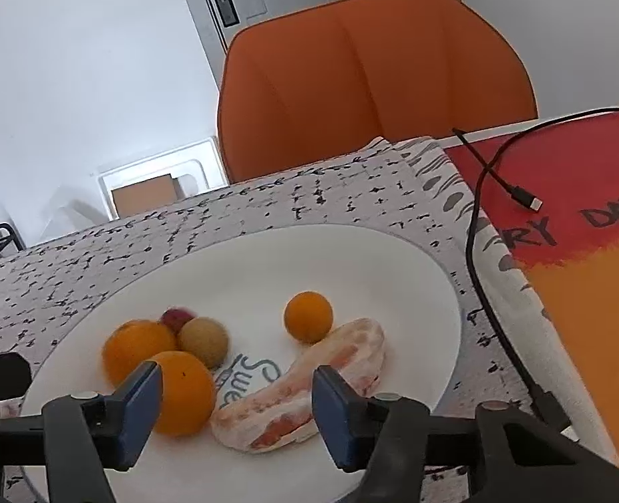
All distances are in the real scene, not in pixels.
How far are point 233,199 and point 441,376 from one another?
0.341 m

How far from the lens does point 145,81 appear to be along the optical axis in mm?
1583

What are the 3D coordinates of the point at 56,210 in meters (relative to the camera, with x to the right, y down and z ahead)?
(-0.988, -0.167, 1.777)

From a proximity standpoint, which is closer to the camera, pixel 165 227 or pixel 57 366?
pixel 57 366

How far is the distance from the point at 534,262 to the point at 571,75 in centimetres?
96.7

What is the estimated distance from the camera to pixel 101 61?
1536 millimetres

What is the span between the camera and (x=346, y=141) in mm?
726

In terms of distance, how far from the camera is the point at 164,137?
167.6 centimetres

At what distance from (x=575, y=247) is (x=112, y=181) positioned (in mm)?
1708

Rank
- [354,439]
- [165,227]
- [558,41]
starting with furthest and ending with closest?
[558,41] > [165,227] > [354,439]

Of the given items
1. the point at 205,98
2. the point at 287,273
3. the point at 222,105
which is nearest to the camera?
the point at 287,273

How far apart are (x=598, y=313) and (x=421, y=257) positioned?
9.9 centimetres

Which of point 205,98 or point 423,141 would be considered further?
point 205,98

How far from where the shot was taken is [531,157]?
39.4 centimetres

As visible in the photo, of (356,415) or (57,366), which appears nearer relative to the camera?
(356,415)

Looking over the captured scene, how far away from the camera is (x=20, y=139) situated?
163.9 cm

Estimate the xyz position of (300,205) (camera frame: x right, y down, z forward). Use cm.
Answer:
(-0.7, -3.7, 40.1)

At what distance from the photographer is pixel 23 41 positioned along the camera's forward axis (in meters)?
1.469

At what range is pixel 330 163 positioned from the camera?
1.588ft

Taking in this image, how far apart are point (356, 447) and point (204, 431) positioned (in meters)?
0.137

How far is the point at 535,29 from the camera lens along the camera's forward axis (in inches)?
42.67

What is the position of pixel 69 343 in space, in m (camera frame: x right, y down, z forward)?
(-0.129, 0.051, 0.245)

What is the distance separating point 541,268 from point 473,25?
0.550 m
